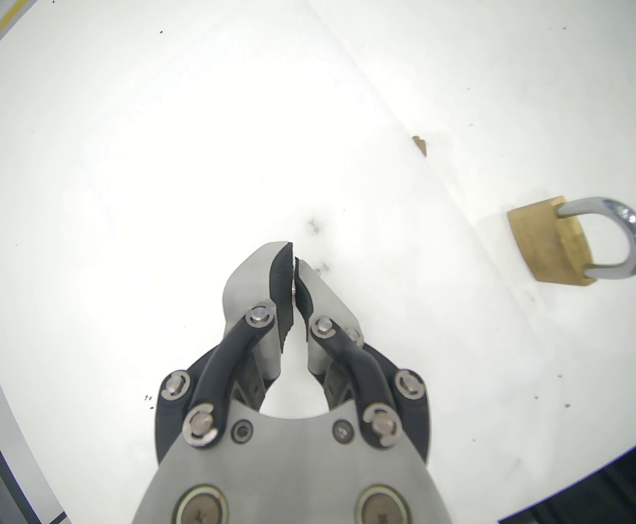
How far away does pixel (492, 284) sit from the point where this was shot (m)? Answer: 0.136 metres
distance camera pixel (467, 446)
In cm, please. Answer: 13.6 centimetres
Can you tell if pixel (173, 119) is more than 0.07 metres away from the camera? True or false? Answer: true
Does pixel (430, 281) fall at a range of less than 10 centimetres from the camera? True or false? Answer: false
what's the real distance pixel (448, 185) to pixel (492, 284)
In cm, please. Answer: 6.5 centimetres
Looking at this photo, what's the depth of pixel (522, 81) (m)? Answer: 0.132 metres
